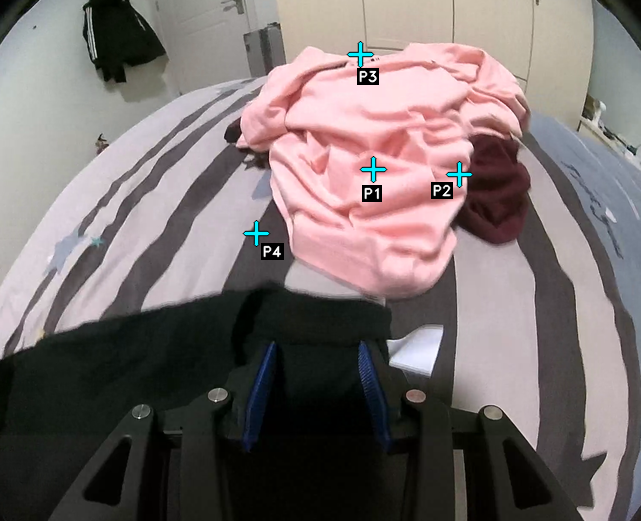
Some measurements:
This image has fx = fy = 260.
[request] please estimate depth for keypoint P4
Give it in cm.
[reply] 18.5 centimetres
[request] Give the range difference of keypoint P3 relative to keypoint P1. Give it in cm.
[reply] 76.2 centimetres
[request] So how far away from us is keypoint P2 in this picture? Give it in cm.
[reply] 14.6 centimetres
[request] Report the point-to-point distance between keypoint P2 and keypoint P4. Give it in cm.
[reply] 14.3 centimetres
